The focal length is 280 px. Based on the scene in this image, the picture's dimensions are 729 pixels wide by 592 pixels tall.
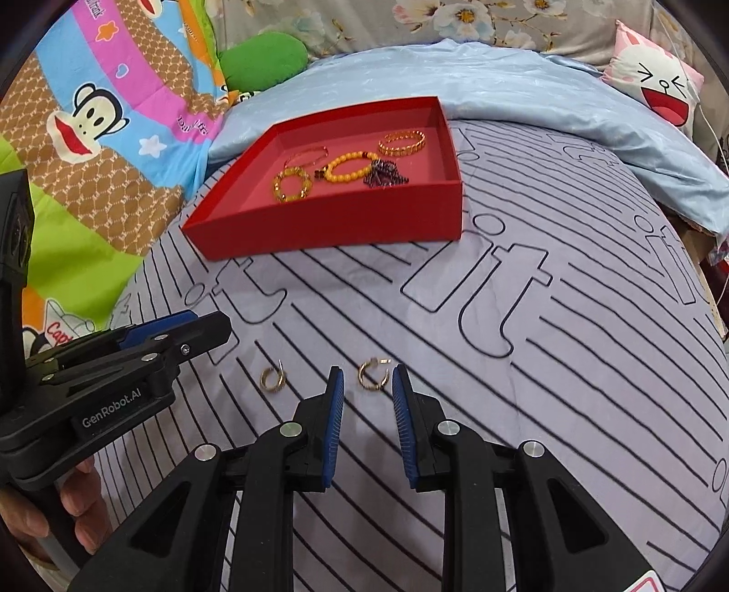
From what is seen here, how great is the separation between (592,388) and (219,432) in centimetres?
22.9

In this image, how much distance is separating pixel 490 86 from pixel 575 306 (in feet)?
1.424

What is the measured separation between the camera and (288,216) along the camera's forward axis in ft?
0.633

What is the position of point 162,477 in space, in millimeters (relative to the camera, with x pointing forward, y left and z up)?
(137, 148, -125)

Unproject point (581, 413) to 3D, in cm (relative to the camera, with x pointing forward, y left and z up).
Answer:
(11.1, -11.6, -5.7)

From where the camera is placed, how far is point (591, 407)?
4.36 inches

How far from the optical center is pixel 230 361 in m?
0.182

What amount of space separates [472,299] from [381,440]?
0.325 feet

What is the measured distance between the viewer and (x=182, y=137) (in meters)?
0.437

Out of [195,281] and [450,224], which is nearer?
[450,224]

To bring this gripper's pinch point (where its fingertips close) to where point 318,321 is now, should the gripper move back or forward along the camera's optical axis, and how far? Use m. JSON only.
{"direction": "forward", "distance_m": 0.055}

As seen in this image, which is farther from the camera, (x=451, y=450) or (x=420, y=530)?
(x=420, y=530)

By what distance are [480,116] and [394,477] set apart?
420mm

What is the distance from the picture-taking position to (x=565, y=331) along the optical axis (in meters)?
0.139

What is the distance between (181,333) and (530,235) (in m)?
0.235

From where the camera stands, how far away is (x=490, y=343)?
149 mm

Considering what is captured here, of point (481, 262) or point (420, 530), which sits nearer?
point (420, 530)

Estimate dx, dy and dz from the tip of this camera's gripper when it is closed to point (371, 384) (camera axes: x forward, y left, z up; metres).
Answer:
(0.024, -0.002, -0.007)

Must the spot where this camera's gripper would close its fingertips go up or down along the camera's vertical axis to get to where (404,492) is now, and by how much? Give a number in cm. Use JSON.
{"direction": "down", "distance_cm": 5.5}

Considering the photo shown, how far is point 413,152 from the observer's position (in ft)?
0.934

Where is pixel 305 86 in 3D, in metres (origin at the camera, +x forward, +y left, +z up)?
(0.544, 0.153, 0.558)

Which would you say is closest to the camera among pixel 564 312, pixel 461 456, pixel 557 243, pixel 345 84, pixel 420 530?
pixel 461 456

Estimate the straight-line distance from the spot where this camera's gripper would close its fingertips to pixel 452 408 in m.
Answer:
0.047

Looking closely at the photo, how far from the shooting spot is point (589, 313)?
0.457ft

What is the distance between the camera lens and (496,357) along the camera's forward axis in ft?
0.471

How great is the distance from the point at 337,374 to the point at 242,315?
12.2cm

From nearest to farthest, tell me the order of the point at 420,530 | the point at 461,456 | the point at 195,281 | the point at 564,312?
the point at 461,456, the point at 420,530, the point at 564,312, the point at 195,281
